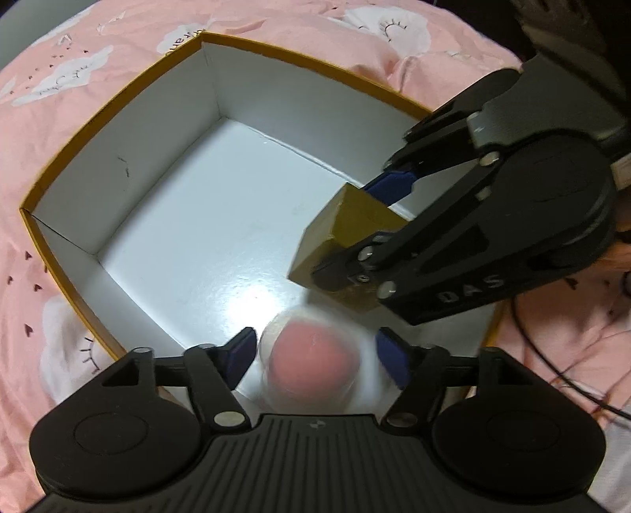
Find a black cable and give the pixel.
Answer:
(552,367)

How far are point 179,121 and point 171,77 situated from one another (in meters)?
0.05

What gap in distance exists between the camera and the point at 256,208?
25.7 centimetres

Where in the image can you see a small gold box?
(347, 236)

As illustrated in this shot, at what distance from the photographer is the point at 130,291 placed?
0.22 meters

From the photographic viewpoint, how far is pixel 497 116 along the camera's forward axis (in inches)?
3.66

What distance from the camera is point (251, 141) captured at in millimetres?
282

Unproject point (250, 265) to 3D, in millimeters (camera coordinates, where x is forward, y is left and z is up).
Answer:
(239, 55, -1)

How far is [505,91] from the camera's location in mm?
97

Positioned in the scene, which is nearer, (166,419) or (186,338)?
(166,419)

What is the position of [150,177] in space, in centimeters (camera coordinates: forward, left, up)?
(24.7, 16.3, 8.4)

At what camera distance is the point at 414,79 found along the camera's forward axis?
0.874 ft

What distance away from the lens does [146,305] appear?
0.22m

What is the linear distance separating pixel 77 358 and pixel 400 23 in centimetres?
60.9

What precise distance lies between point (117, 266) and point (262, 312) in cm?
14.5

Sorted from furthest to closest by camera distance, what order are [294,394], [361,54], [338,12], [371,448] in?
1. [338,12]
2. [361,54]
3. [294,394]
4. [371,448]

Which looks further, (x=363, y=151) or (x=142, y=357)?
(x=363, y=151)

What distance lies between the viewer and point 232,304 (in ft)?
0.74

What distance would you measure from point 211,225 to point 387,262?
0.18m
